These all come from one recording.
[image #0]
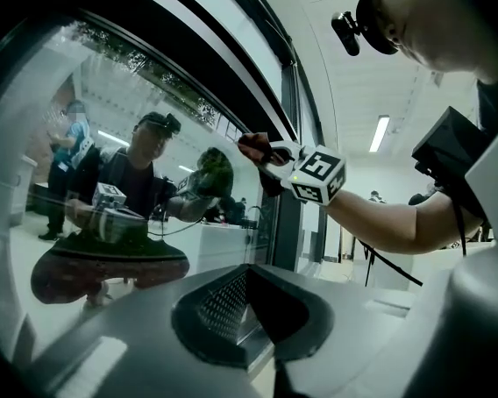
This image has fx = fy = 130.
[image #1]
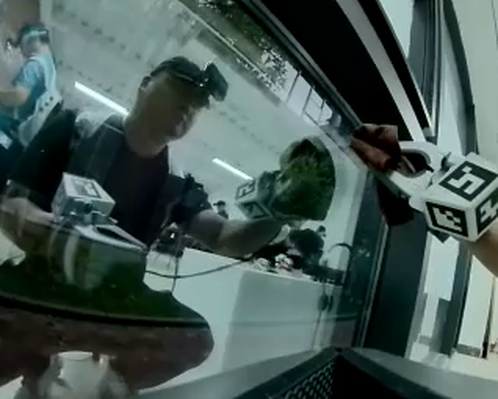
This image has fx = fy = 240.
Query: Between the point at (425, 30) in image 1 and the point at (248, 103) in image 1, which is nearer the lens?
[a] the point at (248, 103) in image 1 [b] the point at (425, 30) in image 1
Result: [a] the point at (248, 103) in image 1
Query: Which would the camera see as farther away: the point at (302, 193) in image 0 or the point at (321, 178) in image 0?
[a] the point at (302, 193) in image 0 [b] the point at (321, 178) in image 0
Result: [a] the point at (302, 193) in image 0
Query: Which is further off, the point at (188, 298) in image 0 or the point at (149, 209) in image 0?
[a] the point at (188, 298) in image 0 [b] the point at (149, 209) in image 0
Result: [b] the point at (149, 209) in image 0
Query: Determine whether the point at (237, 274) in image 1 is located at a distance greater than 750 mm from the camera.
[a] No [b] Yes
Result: [a] No
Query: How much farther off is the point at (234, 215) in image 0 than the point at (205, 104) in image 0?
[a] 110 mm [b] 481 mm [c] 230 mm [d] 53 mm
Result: [a] 110 mm
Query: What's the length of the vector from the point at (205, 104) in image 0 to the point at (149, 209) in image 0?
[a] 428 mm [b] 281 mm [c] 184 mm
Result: [b] 281 mm
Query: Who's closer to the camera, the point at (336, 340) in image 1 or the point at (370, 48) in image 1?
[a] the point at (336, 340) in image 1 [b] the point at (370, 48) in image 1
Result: [b] the point at (370, 48) in image 1
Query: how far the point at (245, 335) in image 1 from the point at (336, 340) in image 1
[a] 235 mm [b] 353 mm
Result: [a] 235 mm
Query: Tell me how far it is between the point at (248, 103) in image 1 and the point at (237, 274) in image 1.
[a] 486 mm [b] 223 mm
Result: [b] 223 mm
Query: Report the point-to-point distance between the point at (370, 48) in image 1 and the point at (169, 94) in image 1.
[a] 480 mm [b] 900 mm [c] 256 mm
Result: [c] 256 mm
